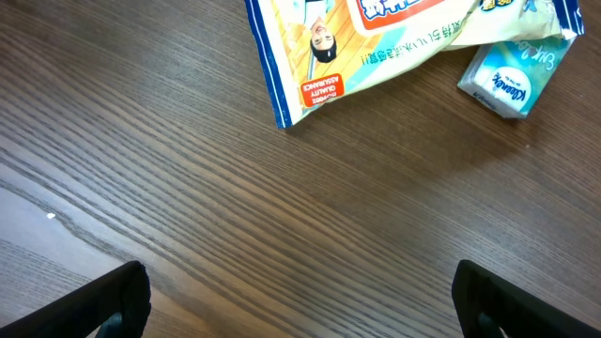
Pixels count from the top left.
- A vertical partition drawn in the image halfway between the teal tissue pack seen at (512,67) and the packet seen at (336,45) splits the picture in two. Which part holds the packet seen at (336,45): right or left?
- left
- If this camera image were flipped horizontally twice, which side of the packet seen at (336,45) would the teal tissue pack seen at (512,67) be on: left or right?
- right
